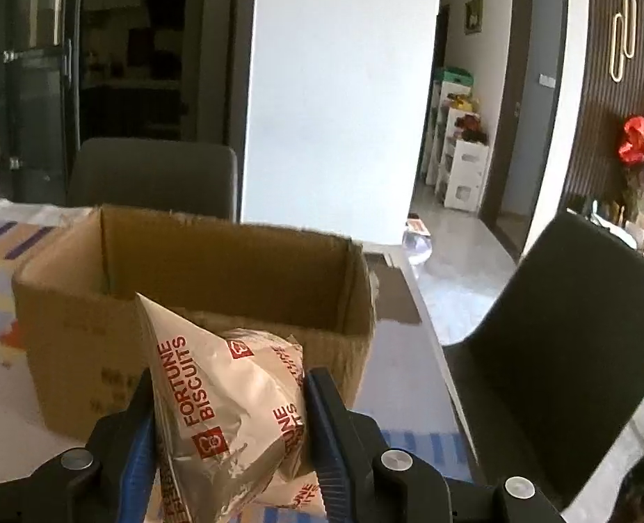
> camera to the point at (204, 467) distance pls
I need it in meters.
0.08 metres
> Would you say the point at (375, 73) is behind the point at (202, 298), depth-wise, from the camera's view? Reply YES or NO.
YES
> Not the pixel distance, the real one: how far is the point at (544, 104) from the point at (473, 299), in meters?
1.86 metres
